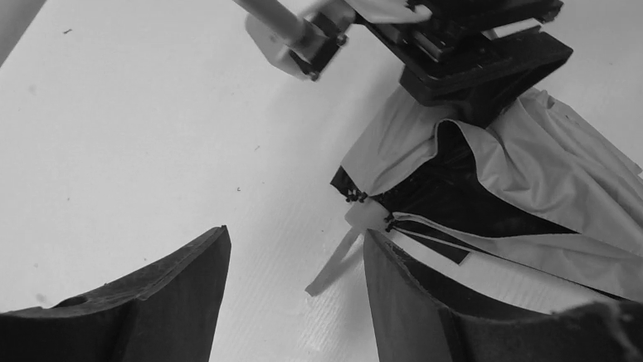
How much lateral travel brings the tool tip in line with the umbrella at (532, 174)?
right 14.4 cm
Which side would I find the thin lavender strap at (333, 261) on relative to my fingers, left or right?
right
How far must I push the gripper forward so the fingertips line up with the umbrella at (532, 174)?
approx. 7.1 cm
